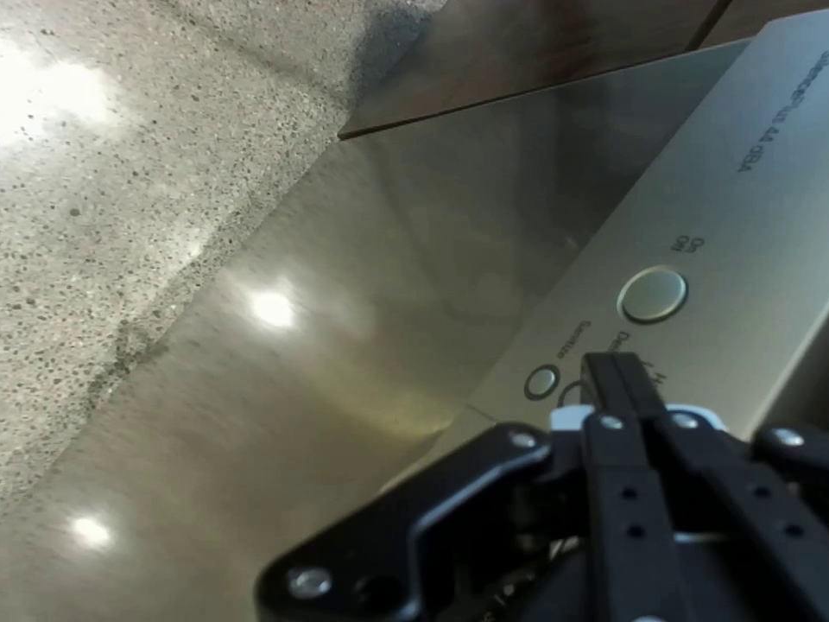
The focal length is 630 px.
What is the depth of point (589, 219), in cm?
27.8
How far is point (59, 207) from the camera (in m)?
0.730
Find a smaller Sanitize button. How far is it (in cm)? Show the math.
Pixel: (541, 382)
Edges: (526, 397), (556, 367)
Size in pixels = sqrt((556 - 526)^2 + (397 - 367)^2) = 42 px
True size ≈ 1.4 cm
Depth = focal length * true size / size in pixels = 630 * 1.4 / 42 = 21.0 cm
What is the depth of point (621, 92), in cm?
33.1
